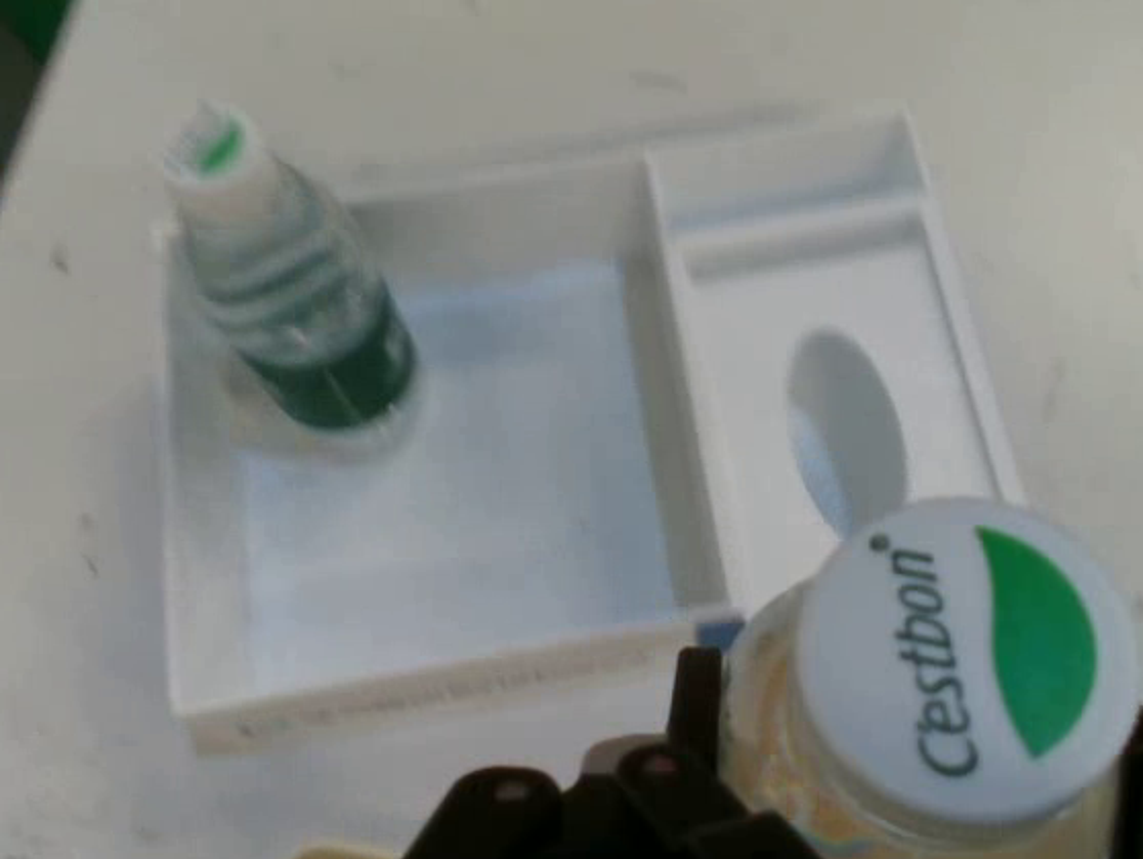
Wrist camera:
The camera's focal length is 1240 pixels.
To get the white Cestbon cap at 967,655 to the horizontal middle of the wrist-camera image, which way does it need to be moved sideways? left
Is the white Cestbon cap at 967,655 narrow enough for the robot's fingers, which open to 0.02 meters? no
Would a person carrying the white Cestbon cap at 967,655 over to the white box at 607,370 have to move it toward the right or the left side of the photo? left
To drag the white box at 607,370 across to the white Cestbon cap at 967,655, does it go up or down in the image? down
